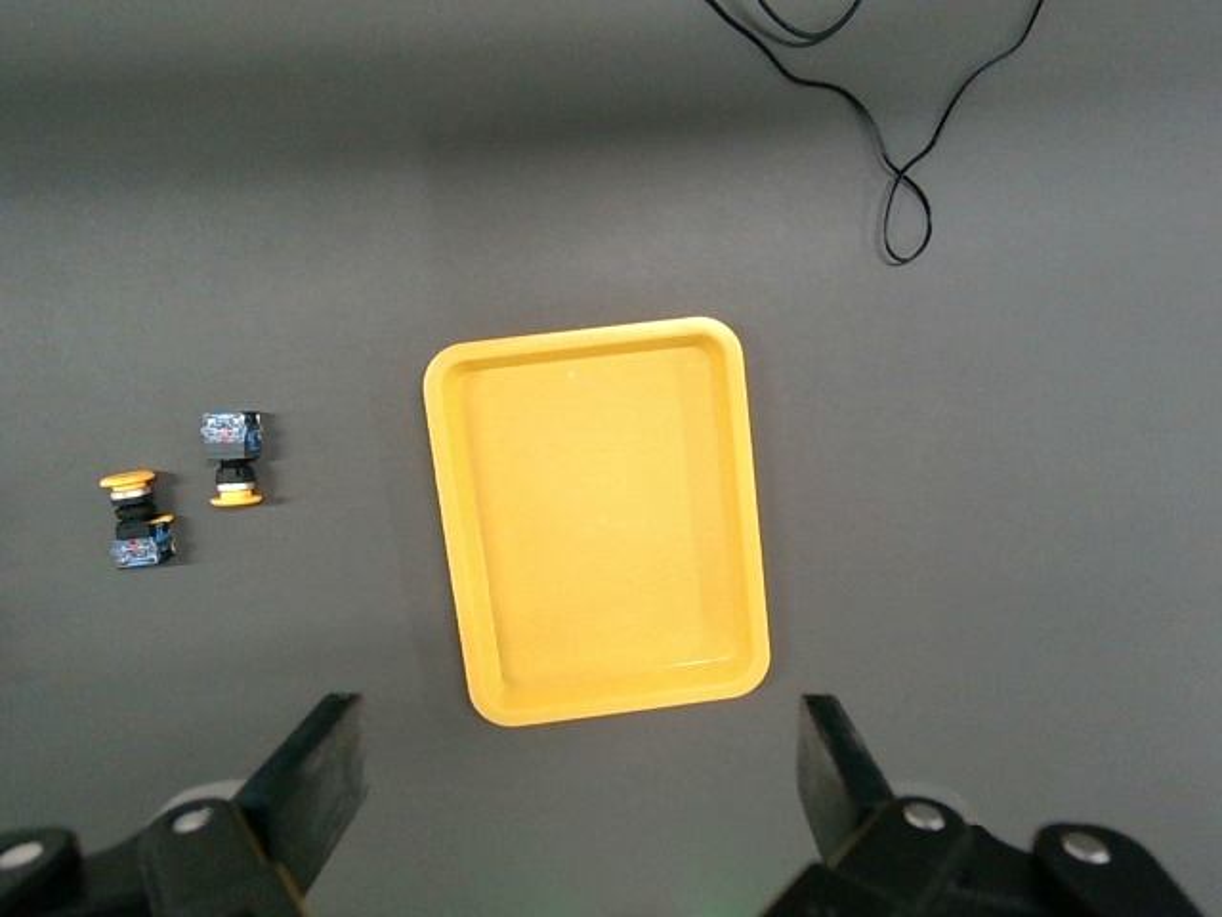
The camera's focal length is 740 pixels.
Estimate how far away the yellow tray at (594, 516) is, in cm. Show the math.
Physical span ≈ 33.4 cm
Edge pixels: (578, 331), (623, 711)
Apparent span = √((623 - 578)² + (711 - 331)²) = 383 px
Distance = focal length × physical span / apparent span = 740 × 33.4 / 383 = 64.5 cm
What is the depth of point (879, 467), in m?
0.661
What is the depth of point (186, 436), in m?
0.636
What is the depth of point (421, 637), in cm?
66.5
